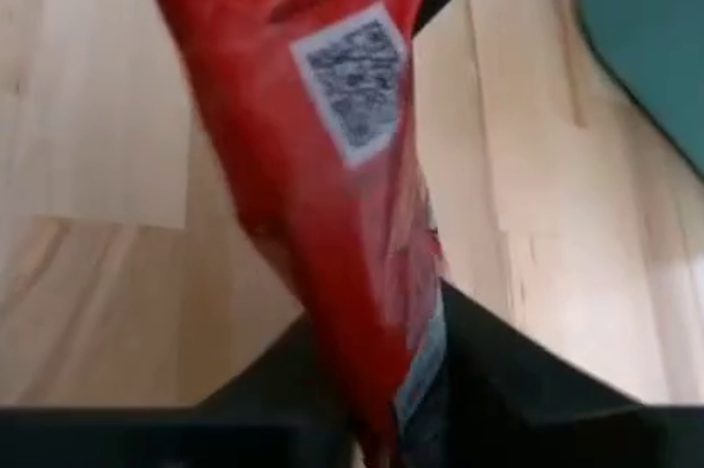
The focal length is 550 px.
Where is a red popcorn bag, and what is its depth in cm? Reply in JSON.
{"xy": [287, 12], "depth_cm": 5.9}
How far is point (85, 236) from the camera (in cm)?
15.0
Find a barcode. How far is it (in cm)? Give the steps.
Position in the image: (352, 55)
Edges: (335, 23), (391, 136)
Size in pixels = sqrt((391 - 335)**2 + (136 - 23)**2) = 126 px
Actual size ~ 1.4 cm
Distance from the camera = focal length * actual size / size in pixels = 550 * 1.4 / 126 = 6.1 cm
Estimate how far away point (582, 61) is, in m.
0.321
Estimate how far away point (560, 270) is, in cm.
26.0
